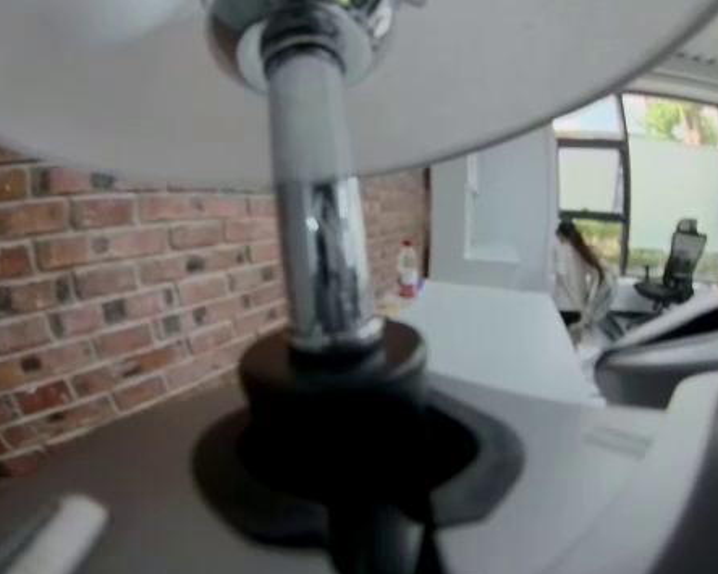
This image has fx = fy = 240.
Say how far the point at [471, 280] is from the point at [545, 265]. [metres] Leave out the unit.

1.53

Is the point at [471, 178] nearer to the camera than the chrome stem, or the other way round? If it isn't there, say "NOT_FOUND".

chrome stem

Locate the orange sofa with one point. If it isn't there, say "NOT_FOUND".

NOT_FOUND

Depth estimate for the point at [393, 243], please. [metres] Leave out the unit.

1.27

